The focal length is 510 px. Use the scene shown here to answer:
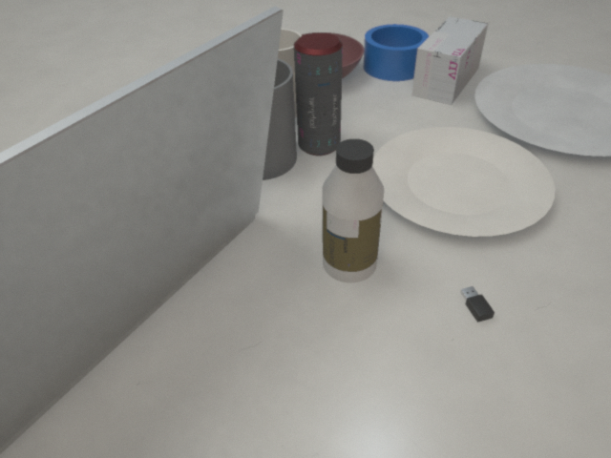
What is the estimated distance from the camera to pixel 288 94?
53.7cm

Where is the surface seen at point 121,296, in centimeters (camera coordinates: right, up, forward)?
(-14.0, -5.1, 38.6)

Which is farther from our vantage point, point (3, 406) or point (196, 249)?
point (196, 249)

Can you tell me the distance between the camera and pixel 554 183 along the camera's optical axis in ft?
1.86

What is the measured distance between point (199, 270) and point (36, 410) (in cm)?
17.4

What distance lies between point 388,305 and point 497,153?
0.26 m

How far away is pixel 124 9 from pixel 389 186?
0.75 m

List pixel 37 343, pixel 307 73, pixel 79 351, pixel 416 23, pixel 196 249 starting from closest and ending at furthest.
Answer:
pixel 37 343 → pixel 79 351 → pixel 196 249 → pixel 307 73 → pixel 416 23

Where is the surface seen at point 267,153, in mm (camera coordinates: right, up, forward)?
(-42, 84, 562)

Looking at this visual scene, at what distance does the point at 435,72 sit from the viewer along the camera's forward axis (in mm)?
679

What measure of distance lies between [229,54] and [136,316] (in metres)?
0.23

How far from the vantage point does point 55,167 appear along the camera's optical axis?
0.856ft

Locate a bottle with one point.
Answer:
(351, 213)

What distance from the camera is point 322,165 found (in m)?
0.60

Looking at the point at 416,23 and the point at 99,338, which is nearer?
the point at 99,338

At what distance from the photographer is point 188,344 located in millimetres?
424

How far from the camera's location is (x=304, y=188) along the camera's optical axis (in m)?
0.57

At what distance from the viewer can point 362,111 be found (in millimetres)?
692
